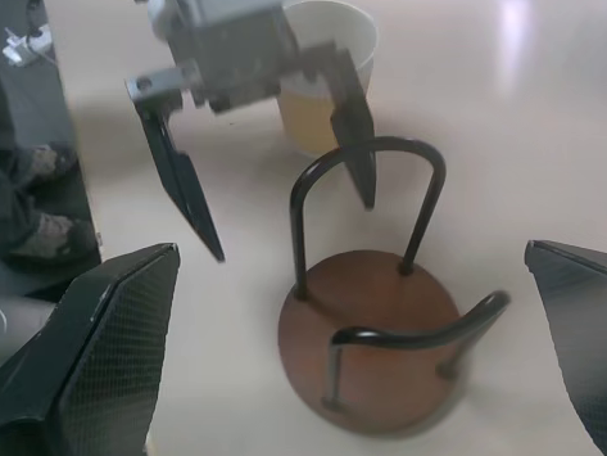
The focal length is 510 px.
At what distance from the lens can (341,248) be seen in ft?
1.031

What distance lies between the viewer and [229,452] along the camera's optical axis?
26.4 centimetres

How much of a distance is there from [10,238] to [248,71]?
3.373 feet

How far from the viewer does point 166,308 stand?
0.096 m

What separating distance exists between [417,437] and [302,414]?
0.061 meters

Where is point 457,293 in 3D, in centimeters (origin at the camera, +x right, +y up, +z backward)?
(9.0, -3.8, -29.5)

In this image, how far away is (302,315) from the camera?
0.959ft

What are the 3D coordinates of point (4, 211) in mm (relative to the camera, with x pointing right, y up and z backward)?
(-592, 33, -996)

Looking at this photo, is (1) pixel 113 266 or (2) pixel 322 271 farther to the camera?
(2) pixel 322 271

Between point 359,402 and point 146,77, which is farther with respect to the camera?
point 359,402

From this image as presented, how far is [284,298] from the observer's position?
0.991 ft

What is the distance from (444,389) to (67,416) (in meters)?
0.243

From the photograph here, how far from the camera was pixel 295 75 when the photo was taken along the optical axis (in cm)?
22.2

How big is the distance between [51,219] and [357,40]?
1.002 metres

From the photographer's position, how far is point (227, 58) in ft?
0.651

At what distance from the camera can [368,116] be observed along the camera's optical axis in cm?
22.7

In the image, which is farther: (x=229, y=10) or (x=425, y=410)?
(x=425, y=410)

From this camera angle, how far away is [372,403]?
10.56 inches

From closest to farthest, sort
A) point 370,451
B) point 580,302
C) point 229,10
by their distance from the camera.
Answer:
point 580,302 < point 229,10 < point 370,451

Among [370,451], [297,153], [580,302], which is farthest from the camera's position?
[297,153]

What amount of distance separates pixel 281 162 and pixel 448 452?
0.671 feet

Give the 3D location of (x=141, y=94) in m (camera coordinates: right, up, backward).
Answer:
(-0.065, 0.054, -0.201)
